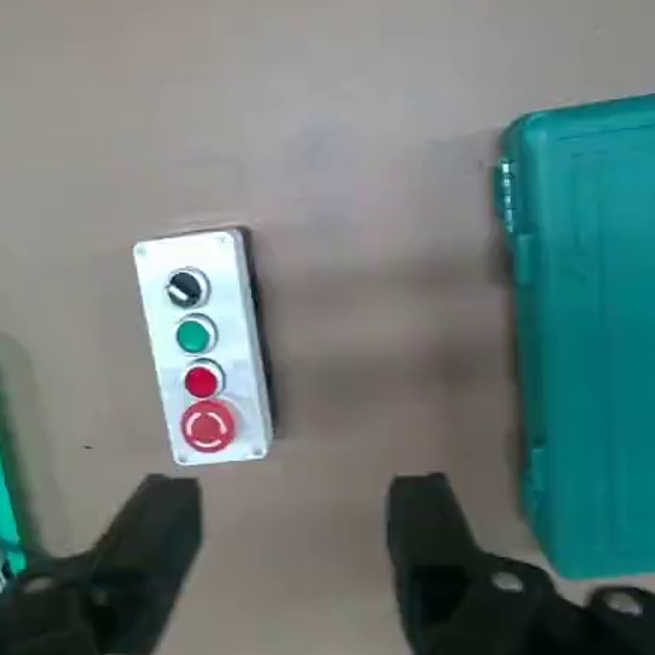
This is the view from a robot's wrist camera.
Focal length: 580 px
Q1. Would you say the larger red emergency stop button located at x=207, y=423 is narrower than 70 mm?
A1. Yes.

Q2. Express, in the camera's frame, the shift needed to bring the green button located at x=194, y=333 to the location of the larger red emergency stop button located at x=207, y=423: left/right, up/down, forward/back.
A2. 6 mm right / 64 mm down / 8 mm forward.

